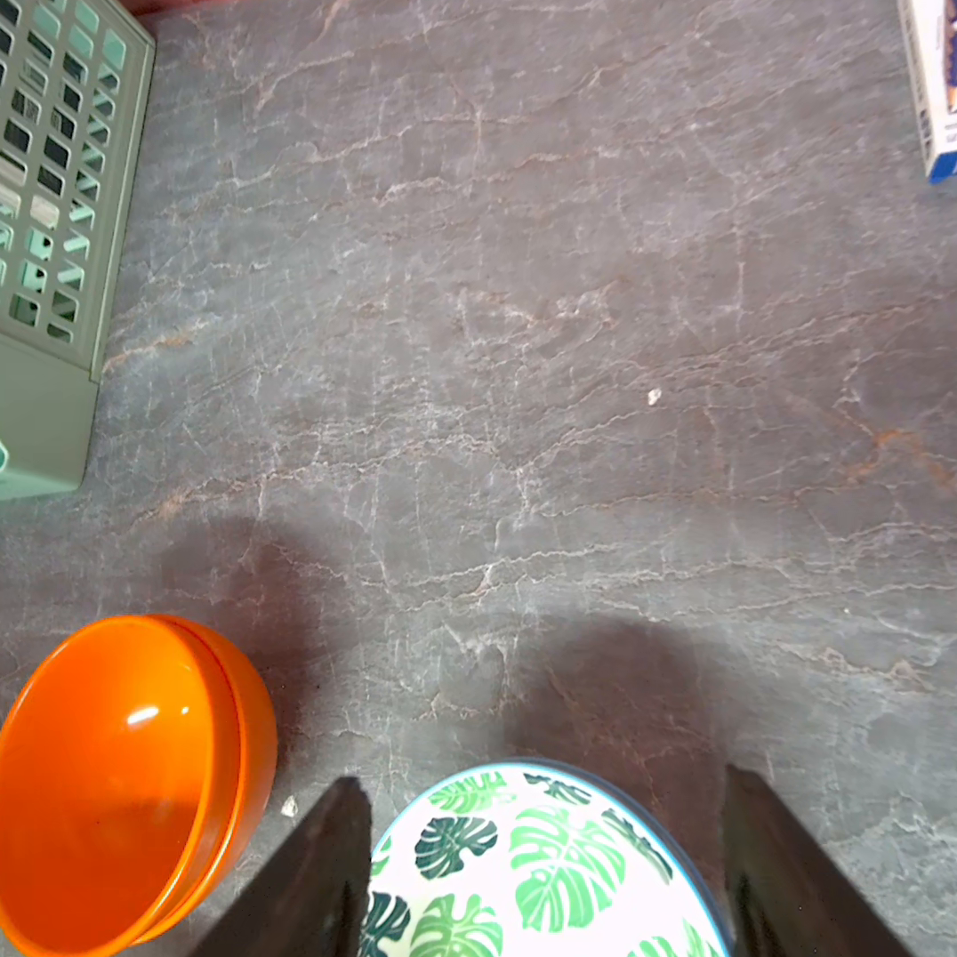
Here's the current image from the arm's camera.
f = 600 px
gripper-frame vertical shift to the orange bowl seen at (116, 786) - down: 14.8 centimeters
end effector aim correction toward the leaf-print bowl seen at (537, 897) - left: 0.0 centimeters, then down: 13.6 centimeters
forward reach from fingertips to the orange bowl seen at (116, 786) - 11.5 centimeters
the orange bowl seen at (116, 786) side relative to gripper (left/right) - left
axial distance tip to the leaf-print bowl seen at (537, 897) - 6.6 centimeters
